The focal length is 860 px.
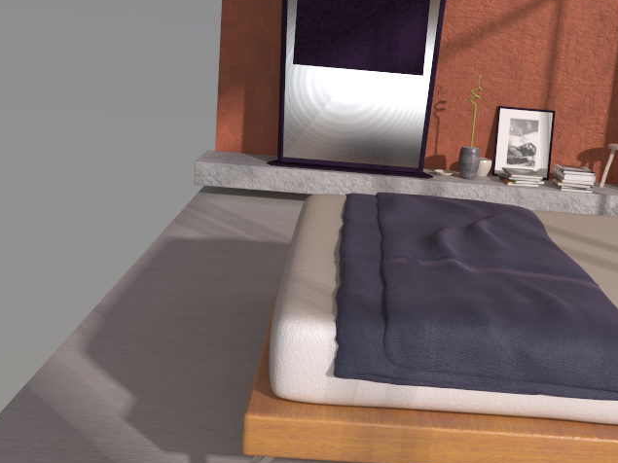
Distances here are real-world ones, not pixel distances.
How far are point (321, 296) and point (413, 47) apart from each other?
4.10m

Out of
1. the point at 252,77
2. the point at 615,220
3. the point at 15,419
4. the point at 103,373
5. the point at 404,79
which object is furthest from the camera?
the point at 252,77

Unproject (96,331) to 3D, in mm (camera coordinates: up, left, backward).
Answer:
(-422, 893, -3737)

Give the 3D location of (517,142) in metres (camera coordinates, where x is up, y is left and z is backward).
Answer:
(0.71, -1.66, -6.80)

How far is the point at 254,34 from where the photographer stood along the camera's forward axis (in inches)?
266

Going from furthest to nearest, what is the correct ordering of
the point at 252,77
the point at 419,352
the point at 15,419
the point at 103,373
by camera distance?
the point at 252,77 > the point at 103,373 > the point at 15,419 > the point at 419,352

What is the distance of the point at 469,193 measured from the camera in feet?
21.0

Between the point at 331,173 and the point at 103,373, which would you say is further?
the point at 331,173

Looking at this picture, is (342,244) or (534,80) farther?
(534,80)

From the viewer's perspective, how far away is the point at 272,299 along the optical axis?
4.30 m

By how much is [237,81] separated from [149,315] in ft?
10.8

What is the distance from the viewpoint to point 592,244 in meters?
3.45

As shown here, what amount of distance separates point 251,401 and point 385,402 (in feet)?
1.24

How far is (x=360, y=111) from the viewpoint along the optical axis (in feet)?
21.0

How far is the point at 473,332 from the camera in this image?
233cm

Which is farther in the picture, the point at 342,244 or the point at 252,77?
the point at 252,77

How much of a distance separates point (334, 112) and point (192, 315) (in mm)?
2822

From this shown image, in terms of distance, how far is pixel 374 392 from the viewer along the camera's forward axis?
7.87 feet

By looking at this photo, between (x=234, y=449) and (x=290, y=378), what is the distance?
524mm

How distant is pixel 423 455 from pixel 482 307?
17.4 inches

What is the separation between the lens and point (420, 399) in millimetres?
2401

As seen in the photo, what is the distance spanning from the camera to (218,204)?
6.31 metres

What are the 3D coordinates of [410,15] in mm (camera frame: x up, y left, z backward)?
(1584, -740, -6265)
